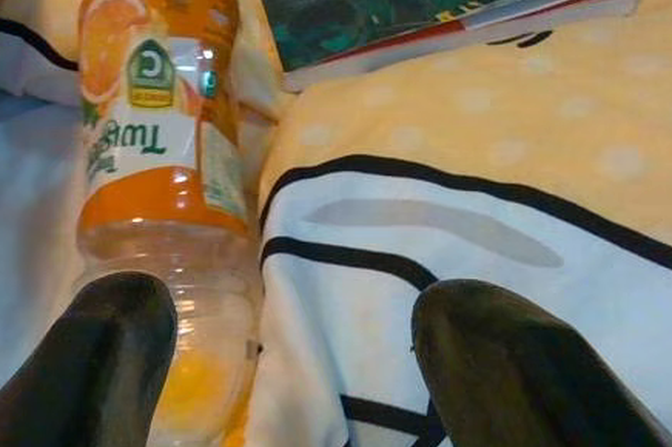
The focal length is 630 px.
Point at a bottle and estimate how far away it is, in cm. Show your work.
Pixel: (162, 213)
Edges: (81, 252), (250, 240)
Size in pixels = √((250 - 81)² + (252 - 240)²) = 169 px
Real size ≈ 5.2 cm
Depth = focal length · real size / size in pixels = 630 · 5.2 / 169 = 19.4 cm
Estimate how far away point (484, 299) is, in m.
0.092
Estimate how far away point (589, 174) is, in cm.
18.3
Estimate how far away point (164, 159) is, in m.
0.183
